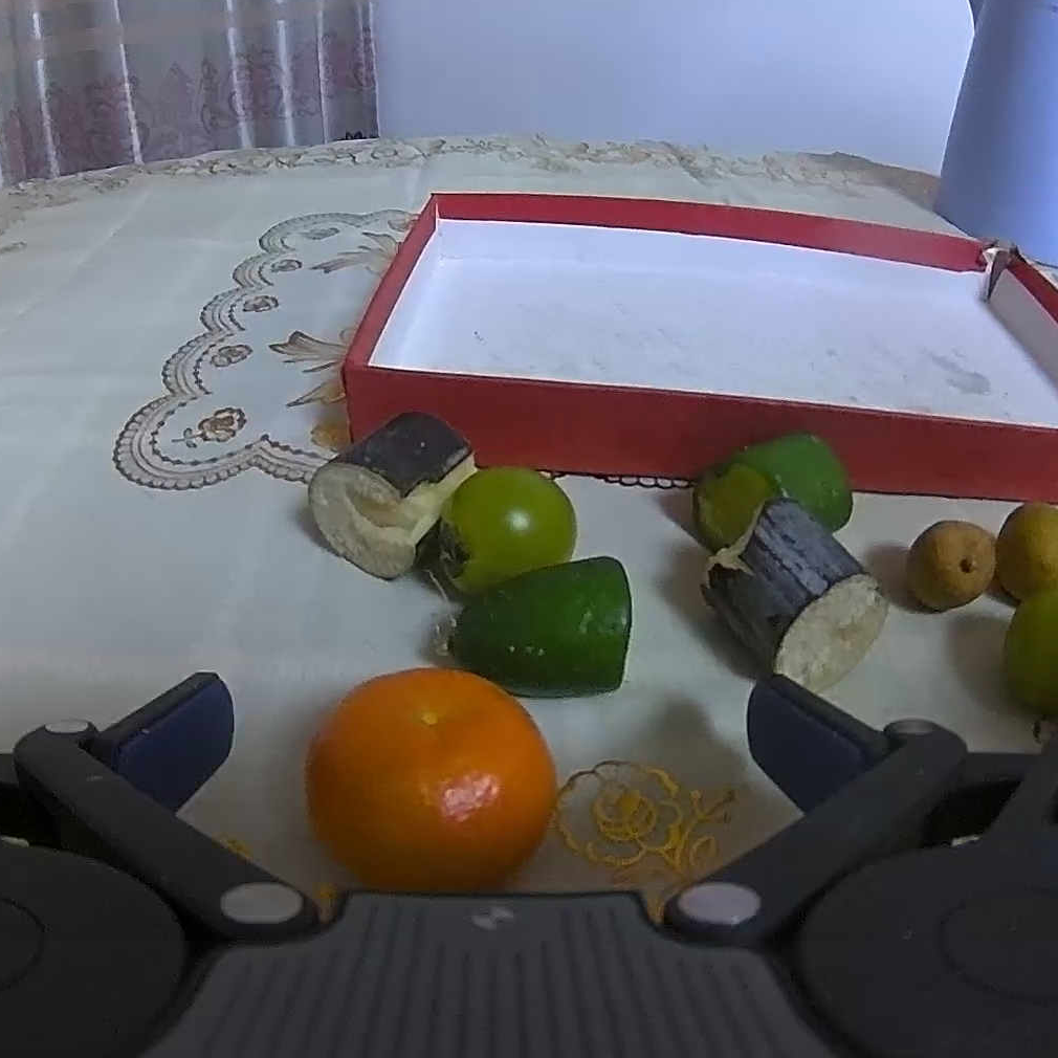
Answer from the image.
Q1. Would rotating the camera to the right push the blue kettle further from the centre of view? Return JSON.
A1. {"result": "no"}

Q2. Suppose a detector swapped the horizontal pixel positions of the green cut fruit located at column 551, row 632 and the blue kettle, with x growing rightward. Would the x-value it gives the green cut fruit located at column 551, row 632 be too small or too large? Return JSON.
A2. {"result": "too large"}

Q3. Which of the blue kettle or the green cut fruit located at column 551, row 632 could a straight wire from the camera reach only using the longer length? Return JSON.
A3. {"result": "the blue kettle"}

